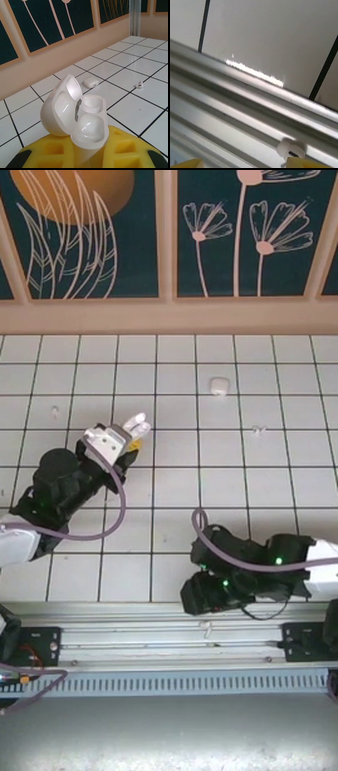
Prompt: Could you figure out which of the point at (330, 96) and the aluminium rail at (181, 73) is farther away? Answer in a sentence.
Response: Of the two, the point at (330, 96) and the aluminium rail at (181, 73), the farther is the aluminium rail at (181, 73).

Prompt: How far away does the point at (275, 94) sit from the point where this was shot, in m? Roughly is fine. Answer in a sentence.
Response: The point at (275, 94) appears at a camera distance of 0.15m.

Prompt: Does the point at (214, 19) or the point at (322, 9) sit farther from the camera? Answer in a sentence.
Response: Of the point at (214, 19) and the point at (322, 9), the camera is farther from the point at (214, 19).

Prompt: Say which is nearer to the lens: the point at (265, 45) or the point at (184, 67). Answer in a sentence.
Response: Between the point at (184, 67) and the point at (265, 45), the nearer to the camera turns out to be the point at (265, 45).

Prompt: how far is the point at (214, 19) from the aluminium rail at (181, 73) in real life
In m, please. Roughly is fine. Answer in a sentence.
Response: The distance of the aluminium rail at (181, 73) from the point at (214, 19) is about 0.07m.

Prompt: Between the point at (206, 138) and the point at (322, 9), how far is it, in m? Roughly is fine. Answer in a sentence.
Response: The segment joining the point at (322, 9) and the point at (206, 138) has a length of 0.15m.

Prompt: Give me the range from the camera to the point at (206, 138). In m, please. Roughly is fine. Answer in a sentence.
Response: The camera is separated from the point at (206, 138) by 0.19m.

